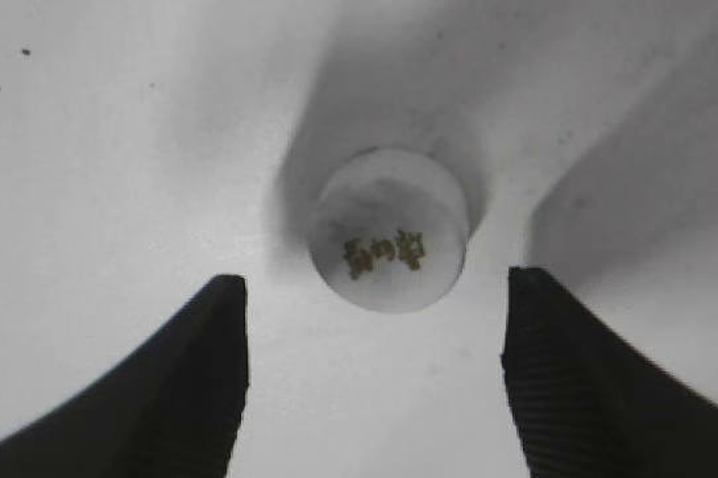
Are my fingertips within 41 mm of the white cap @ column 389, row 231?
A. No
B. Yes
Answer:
B
